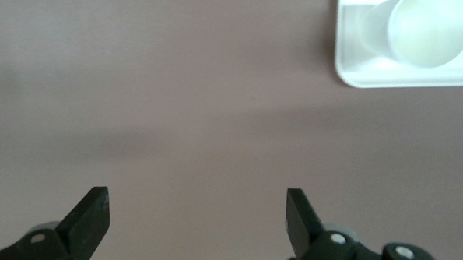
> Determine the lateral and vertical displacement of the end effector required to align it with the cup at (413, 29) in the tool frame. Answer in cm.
Right 23.6 cm / up 11.7 cm.
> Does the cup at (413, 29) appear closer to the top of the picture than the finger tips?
Yes.
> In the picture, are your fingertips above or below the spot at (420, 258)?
Above.
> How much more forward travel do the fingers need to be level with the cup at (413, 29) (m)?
Approximately 0.191 m.
